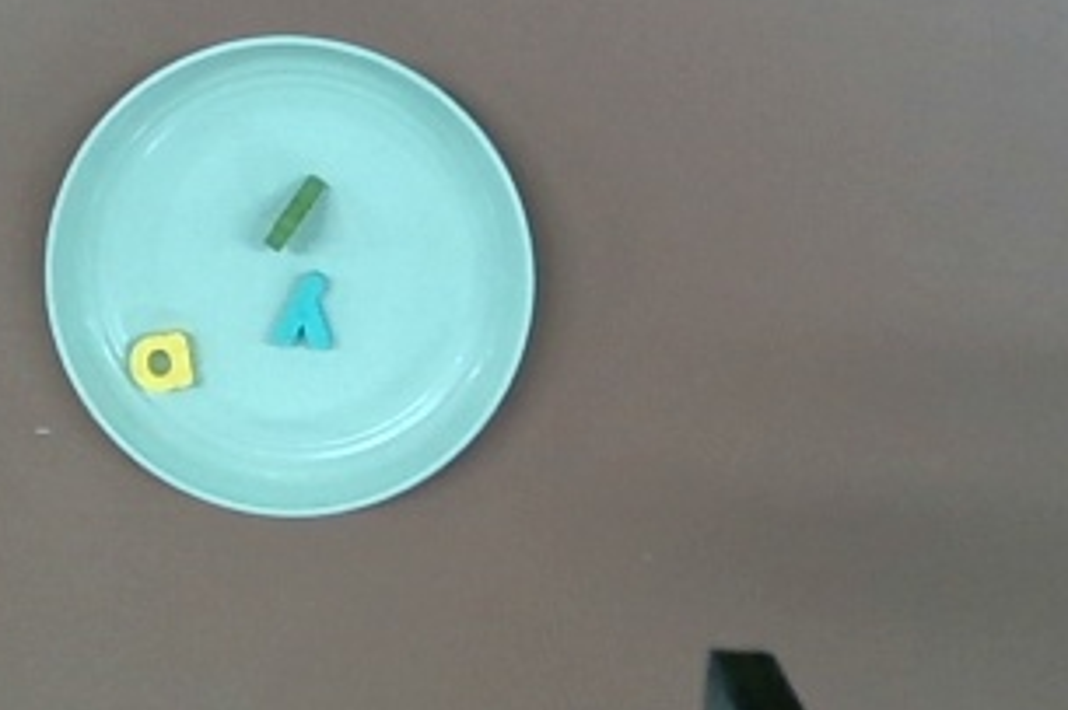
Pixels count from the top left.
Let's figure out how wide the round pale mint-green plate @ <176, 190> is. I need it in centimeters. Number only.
19.8
